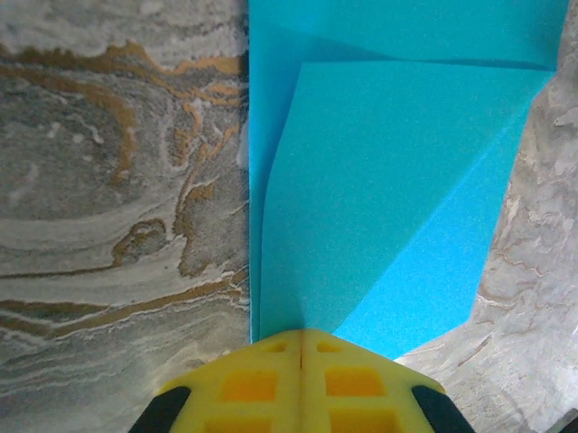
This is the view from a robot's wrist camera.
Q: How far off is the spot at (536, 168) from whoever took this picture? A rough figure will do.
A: Maybe 13 cm.
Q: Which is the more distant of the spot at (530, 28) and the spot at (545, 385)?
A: Probably the spot at (545, 385).
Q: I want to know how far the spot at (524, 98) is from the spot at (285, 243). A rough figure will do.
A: About 9 cm apart.
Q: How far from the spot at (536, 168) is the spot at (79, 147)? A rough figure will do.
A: It's about 14 cm.
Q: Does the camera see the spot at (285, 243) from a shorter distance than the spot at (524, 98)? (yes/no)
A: yes
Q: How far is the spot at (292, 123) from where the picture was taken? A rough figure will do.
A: Somewhere near 7 cm.
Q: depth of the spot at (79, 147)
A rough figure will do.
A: Estimated at 5 cm.
